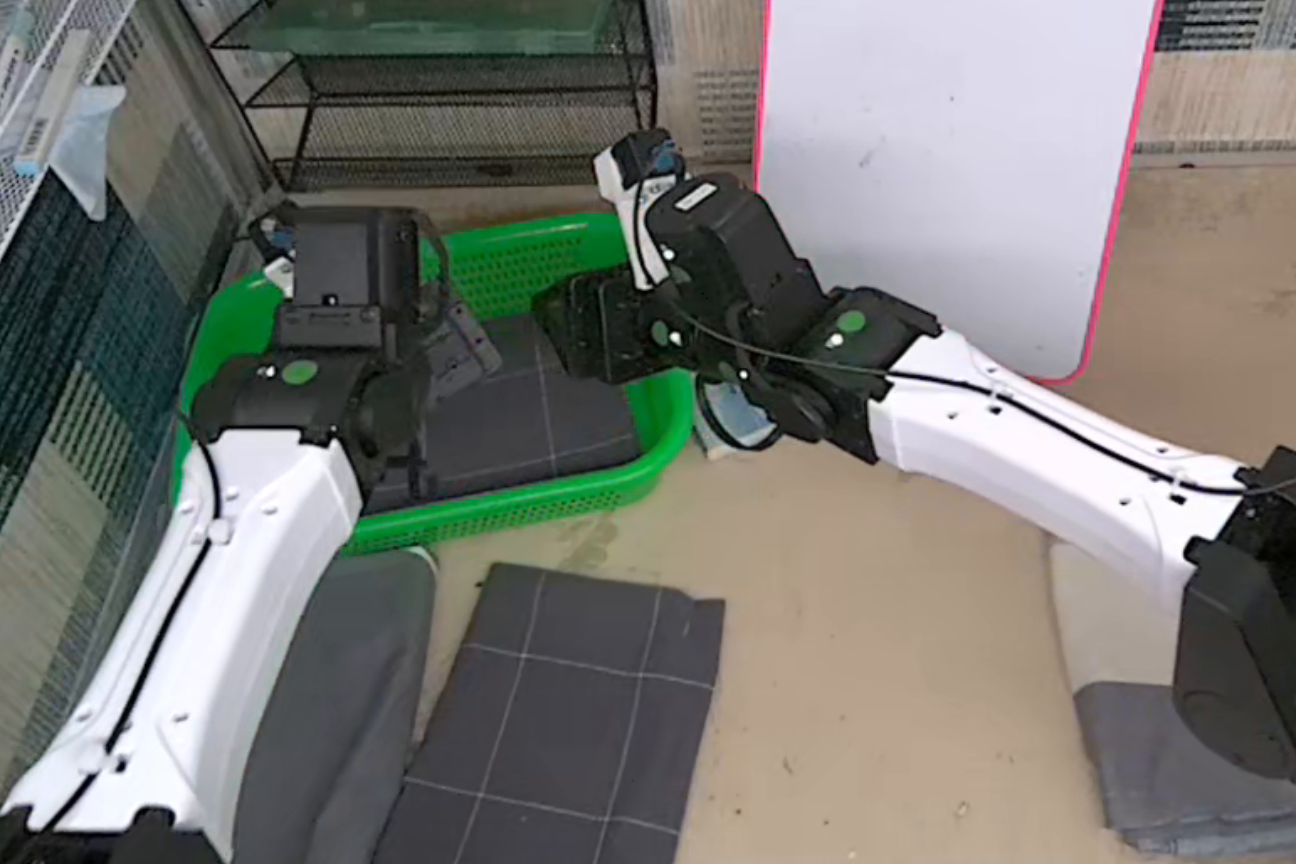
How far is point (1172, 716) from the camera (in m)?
0.59
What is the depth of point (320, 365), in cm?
57.9
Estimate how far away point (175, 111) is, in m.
1.14
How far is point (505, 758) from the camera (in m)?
0.87
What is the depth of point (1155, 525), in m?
0.56
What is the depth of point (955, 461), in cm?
61.3
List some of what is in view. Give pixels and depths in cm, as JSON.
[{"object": "black wire shelf rack", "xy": [508, 47], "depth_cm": 95.3}]
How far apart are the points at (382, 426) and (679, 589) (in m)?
0.40
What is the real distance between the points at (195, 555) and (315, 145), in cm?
71.3
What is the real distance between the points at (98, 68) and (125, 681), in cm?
51.9
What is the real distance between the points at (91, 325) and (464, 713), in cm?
43.1
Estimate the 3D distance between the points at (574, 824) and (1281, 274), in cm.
75.4
